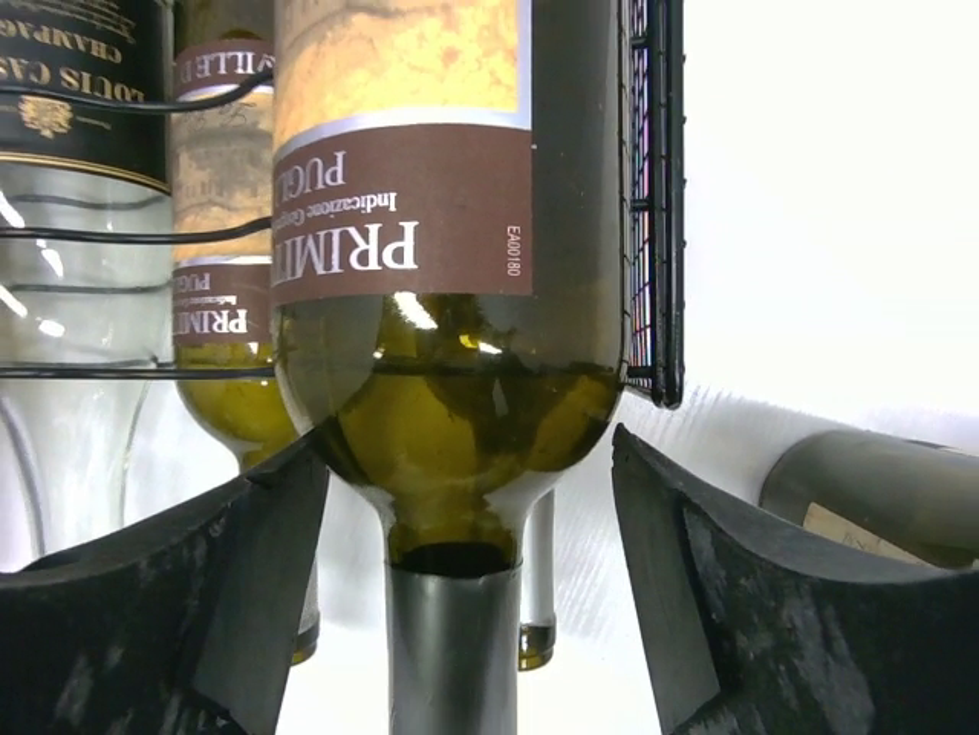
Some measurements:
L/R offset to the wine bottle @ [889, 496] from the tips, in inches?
For the fingers to line up with the wine bottle @ [889, 496], the hand should shift 4.9 inches to the right.
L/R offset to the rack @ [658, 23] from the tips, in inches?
For the fingers to line up with the rack @ [658, 23], the hand should shift 1.6 inches to the right.
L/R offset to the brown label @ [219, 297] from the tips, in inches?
For the fingers to line up with the brown label @ [219, 297], the hand should shift 3.3 inches to the left.
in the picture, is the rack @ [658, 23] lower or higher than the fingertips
The rack @ [658, 23] is higher in the picture.
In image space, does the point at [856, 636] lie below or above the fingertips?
In the 2D image, the point at [856, 636] is below the fingertips.
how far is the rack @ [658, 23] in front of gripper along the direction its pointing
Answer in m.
The rack @ [658, 23] lies ahead of the gripper tips, along the gripper axis, by 0.051 metres.
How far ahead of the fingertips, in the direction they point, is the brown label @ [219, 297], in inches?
The forward offset of the brown label @ [219, 297] from the gripper's fingertips along the tool axis is 2.6 inches.
